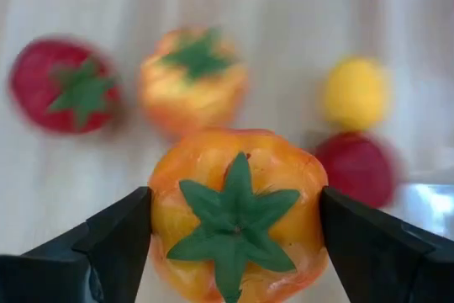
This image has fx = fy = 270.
1. Tell the distance of the fingers tips to the green stem at pixel (x=238, y=214). A rough figure will do.
About 2cm
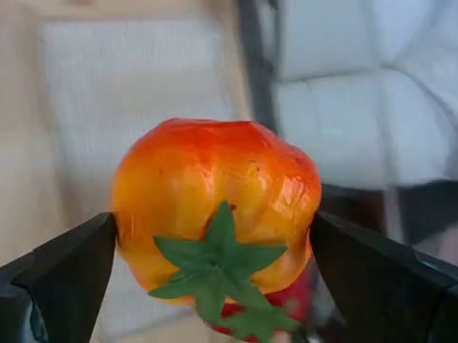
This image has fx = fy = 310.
2. Tell the distance of the fingers tips to the green stem at pixel (x=216, y=224). A rough figure will do.
About 2cm
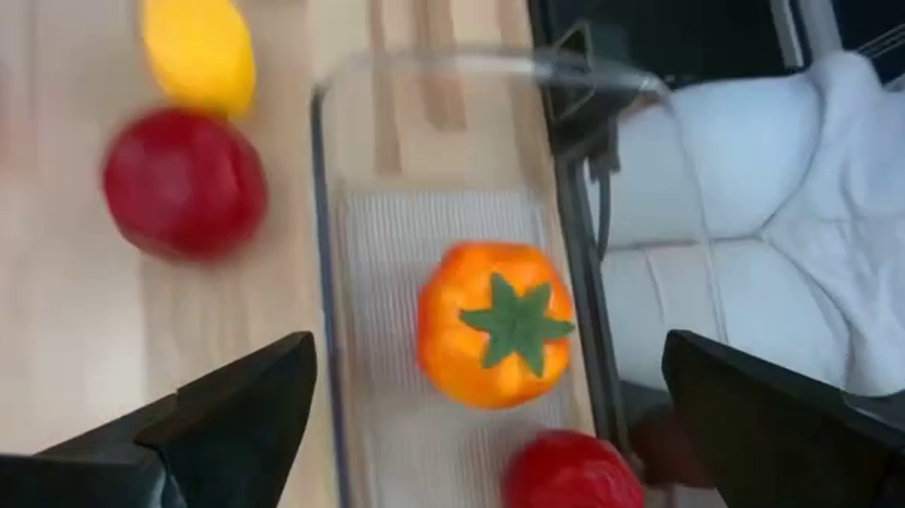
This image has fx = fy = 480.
3. Tell the distance of the fingers tips to the green stem at pixel (x=500, y=326). A rough figure will do.
About 10cm
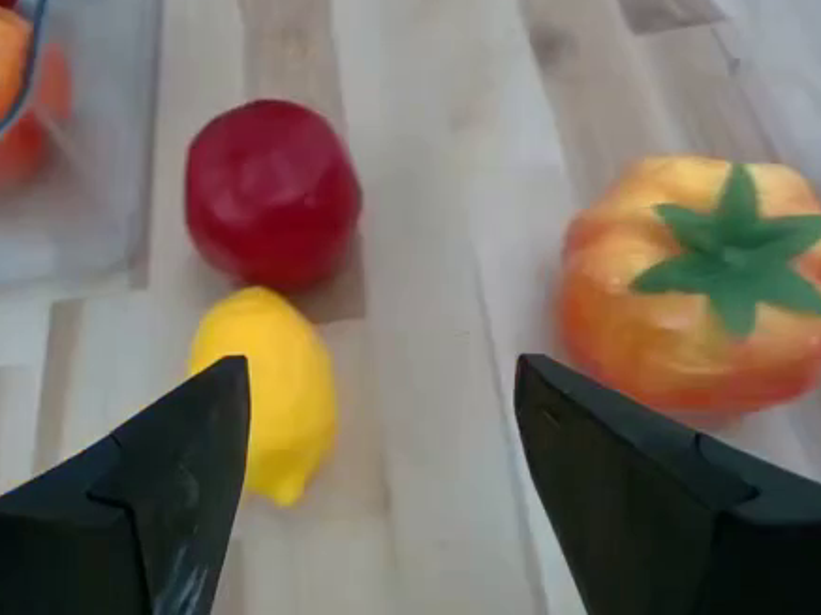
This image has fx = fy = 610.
4. Tell the distance of the fingers tips to the orange stemmed fruit at pixel (x=705, y=277). A rough figure will do.
About 11cm
